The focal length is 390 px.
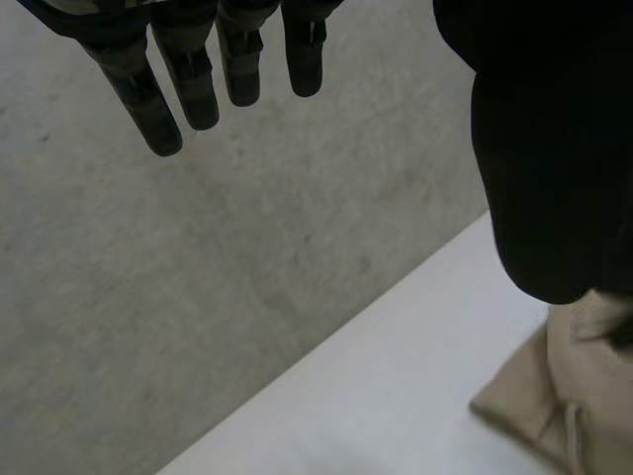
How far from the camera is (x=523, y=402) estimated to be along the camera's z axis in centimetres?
31.4

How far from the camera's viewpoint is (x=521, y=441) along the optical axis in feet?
0.94

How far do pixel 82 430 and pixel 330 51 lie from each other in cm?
74.7

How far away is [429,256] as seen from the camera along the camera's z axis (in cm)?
79.6

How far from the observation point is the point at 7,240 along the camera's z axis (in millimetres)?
512

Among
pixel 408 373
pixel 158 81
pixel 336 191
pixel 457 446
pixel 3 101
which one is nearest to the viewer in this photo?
pixel 457 446

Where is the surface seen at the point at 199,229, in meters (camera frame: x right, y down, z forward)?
(-0.187, -0.019, 0.616)

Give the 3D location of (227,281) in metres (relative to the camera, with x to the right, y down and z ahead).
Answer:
(-0.144, 0.066, 0.627)

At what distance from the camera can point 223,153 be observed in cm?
64.2

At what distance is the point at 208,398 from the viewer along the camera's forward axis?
598 millimetres

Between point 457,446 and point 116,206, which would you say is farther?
point 116,206

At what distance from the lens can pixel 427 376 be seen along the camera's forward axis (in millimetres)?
421

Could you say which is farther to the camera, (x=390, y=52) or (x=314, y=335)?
(x=390, y=52)

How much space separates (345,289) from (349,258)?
0.06m

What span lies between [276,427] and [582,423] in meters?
0.35

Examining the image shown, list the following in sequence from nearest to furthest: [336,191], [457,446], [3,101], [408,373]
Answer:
[457,446] → [408,373] → [3,101] → [336,191]

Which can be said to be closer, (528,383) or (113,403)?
(528,383)

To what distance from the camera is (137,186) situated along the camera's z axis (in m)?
0.58

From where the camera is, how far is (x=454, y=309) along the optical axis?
1.732 ft

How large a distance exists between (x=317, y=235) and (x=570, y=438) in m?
0.49

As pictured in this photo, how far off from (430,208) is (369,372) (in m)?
0.43

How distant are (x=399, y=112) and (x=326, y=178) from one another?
0.23 m

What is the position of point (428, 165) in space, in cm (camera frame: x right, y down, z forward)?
(23.4, -15.8, 81.8)
